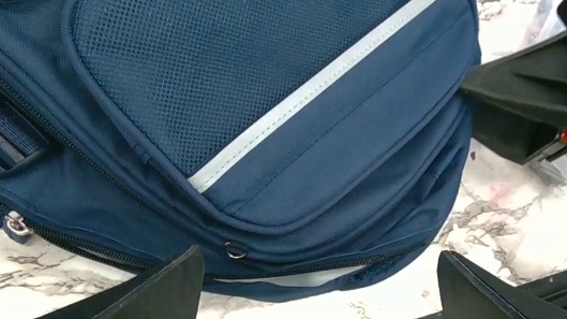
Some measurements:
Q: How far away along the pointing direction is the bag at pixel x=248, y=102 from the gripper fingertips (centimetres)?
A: 9.5
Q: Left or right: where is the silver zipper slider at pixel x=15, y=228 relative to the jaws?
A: left
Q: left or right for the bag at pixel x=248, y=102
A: left
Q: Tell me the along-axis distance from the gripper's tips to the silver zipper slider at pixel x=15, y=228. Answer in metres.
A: 0.052
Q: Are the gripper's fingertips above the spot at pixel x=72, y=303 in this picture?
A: yes
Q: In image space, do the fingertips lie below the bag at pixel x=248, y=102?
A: yes
